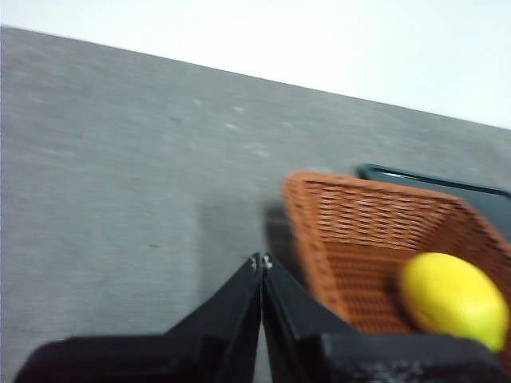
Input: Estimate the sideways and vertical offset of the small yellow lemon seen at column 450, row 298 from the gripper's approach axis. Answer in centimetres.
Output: 12.4 cm right, then 7.7 cm down
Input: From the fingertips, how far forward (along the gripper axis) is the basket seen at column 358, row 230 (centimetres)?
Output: 19.1 cm
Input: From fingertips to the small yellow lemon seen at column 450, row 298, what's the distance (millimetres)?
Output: 168 mm
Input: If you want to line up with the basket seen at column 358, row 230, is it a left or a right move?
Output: Right
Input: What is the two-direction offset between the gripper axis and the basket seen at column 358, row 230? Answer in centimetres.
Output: 9.1 cm right, then 8.1 cm down
